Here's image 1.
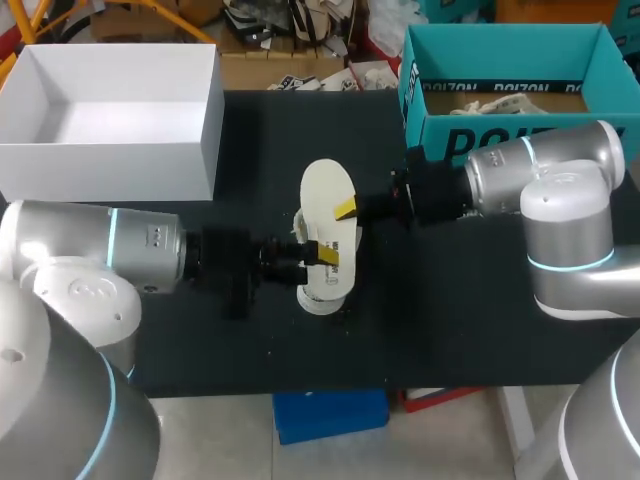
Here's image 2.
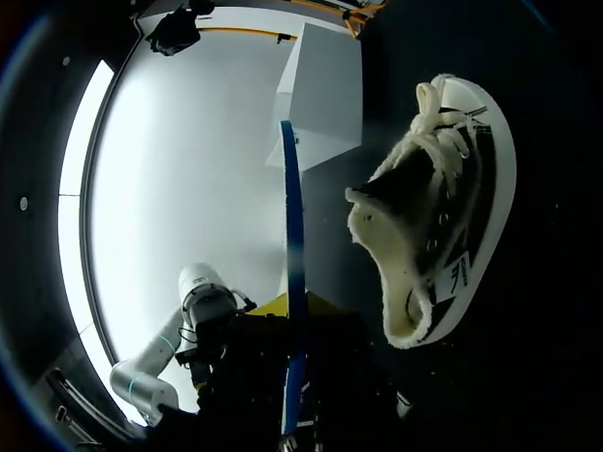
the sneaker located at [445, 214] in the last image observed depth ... 0.10 m
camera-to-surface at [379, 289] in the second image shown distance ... 0.28 m
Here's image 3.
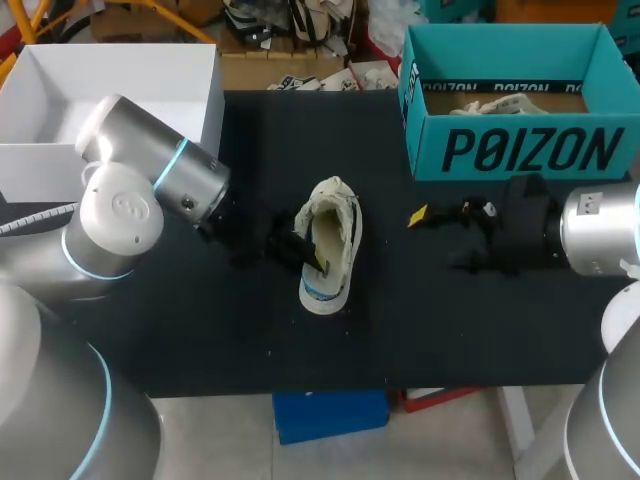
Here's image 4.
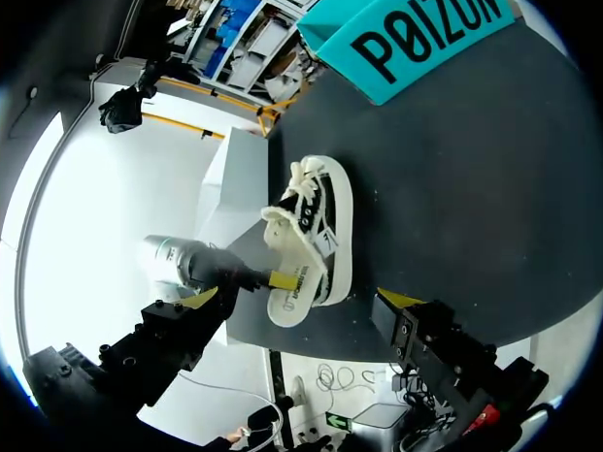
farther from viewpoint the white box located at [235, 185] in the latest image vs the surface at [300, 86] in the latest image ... the surface at [300, 86] in the latest image
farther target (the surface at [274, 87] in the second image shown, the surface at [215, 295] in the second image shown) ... the surface at [274, 87] in the second image shown
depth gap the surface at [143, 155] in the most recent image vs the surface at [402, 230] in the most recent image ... 1.13 m
